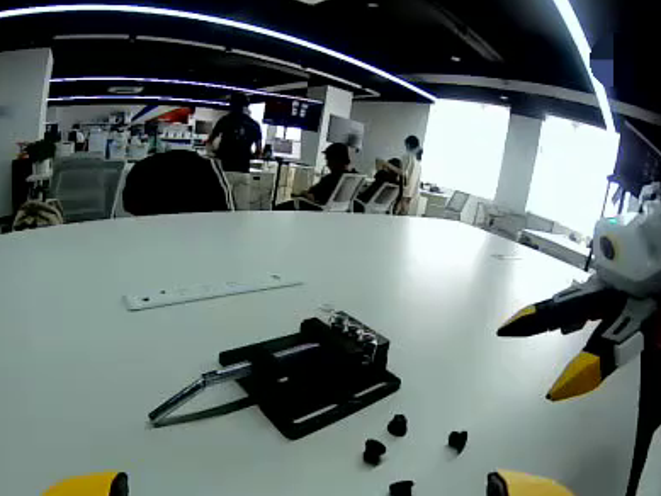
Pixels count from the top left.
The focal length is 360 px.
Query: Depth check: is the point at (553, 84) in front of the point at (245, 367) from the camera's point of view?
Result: No
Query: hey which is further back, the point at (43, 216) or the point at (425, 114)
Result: point at (425, 114)
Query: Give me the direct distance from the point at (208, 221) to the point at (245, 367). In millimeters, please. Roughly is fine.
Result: 749
